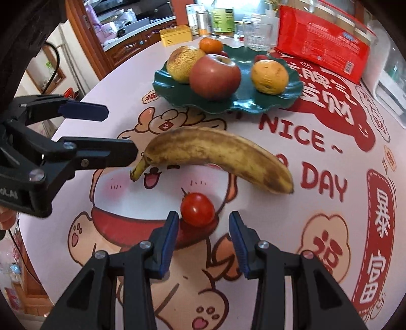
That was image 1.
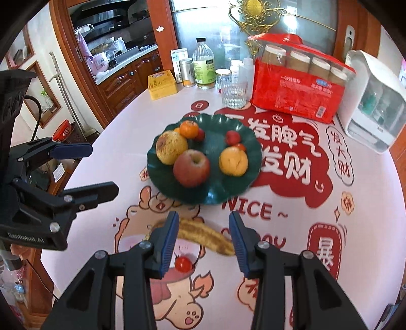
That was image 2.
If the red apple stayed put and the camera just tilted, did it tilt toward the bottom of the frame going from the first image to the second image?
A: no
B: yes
A: no
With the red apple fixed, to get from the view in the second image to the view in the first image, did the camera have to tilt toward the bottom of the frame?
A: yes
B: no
A: yes
